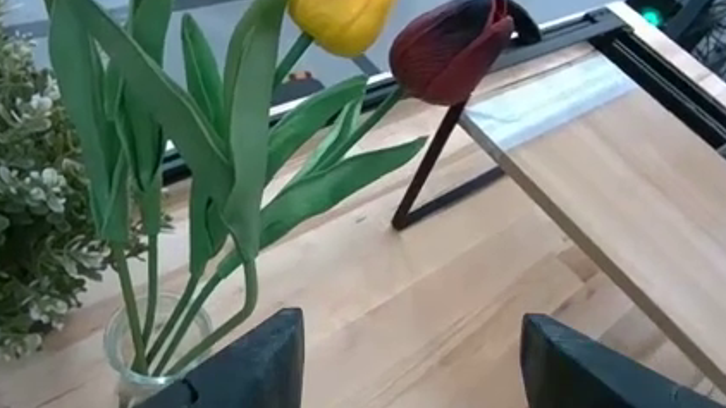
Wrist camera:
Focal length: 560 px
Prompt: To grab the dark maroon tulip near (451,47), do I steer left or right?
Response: To line up with the dark maroon tulip near (451,47), the gripper must shift right.

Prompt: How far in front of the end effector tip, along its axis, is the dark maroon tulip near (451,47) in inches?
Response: Looking down the gripper's axis, the fingertips are behind the dark maroon tulip near (451,47) by 4.2 inches.

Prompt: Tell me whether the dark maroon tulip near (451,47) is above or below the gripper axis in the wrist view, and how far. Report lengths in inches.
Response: The TCP, moving up or down in the tool frame to center on the dark maroon tulip near (451,47), needs to go 2.1 inches up.

